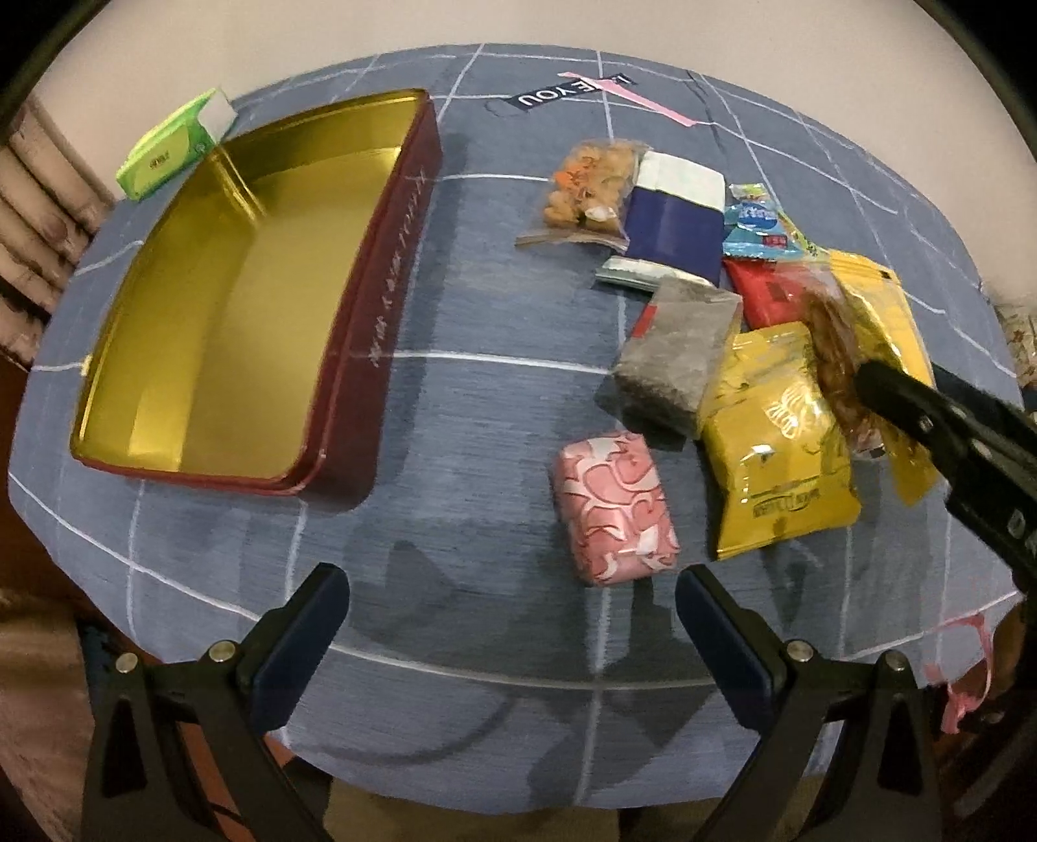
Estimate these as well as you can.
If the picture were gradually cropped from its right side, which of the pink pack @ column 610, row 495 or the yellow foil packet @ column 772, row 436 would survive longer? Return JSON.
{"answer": "the pink pack"}
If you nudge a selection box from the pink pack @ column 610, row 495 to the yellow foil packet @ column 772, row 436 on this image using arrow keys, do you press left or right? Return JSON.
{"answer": "right"}
